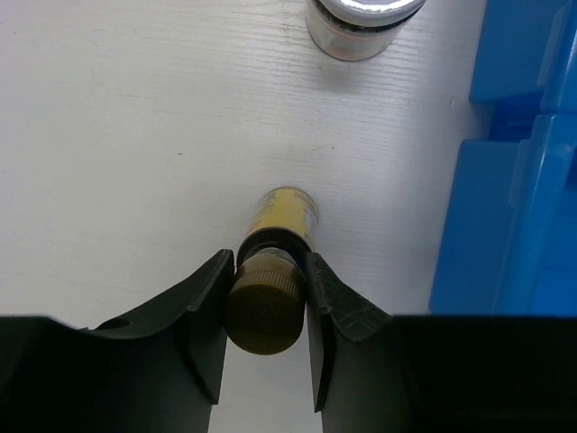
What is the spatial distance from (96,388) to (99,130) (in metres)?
0.255

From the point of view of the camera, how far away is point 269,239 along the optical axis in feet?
0.520

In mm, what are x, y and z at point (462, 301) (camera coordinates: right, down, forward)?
(106, 48, 206)

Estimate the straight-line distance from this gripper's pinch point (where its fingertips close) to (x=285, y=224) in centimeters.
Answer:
2.4

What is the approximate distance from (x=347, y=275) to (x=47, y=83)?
0.864 feet

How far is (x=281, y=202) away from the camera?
0.686 ft

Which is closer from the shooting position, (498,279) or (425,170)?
(498,279)

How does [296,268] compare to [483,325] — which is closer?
[483,325]

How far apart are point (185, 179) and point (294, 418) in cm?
22.5

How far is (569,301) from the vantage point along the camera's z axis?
25.9 centimetres

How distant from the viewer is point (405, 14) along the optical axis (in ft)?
0.483

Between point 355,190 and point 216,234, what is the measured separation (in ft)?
0.359

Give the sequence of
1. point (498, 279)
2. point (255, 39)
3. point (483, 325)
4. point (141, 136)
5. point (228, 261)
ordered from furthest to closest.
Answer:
point (141, 136) > point (255, 39) > point (498, 279) > point (228, 261) > point (483, 325)

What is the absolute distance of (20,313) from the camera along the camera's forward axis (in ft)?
1.009

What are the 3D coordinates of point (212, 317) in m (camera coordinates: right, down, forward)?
(-0.021, 0.029, 0.106)

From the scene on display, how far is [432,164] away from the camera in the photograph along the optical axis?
0.245 meters

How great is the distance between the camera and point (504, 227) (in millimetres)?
165

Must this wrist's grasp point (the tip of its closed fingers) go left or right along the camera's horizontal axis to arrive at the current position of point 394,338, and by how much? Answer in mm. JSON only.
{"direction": "right", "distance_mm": 18}

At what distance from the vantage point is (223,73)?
24.3 cm

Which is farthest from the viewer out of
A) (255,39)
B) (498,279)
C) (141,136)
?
(141,136)

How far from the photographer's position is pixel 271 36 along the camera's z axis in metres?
0.234

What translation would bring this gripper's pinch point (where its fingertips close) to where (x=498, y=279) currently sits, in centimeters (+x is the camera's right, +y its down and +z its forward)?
(10.2, 1.0, 0.7)

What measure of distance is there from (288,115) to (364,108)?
0.052 m

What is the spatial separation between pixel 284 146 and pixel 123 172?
12.3cm

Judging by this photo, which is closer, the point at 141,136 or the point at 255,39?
the point at 255,39

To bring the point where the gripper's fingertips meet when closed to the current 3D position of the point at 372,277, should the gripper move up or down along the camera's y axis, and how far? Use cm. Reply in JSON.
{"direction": "down", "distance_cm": 2.7}

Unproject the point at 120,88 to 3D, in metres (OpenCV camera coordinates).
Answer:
(-0.115, -0.094, 0.251)
